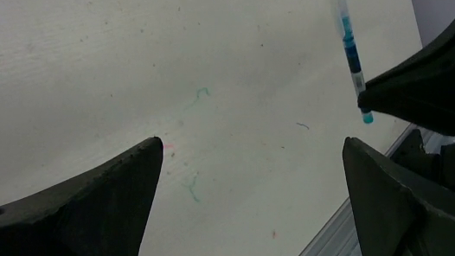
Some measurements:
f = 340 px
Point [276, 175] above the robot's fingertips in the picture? No.
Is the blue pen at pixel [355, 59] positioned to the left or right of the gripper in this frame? Right.
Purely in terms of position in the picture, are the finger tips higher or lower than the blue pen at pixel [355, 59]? Lower.
